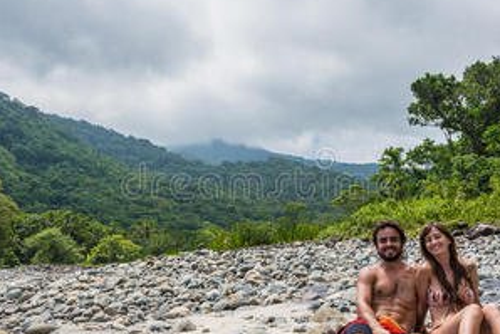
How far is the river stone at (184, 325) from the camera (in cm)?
436.5
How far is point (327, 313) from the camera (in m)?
4.160
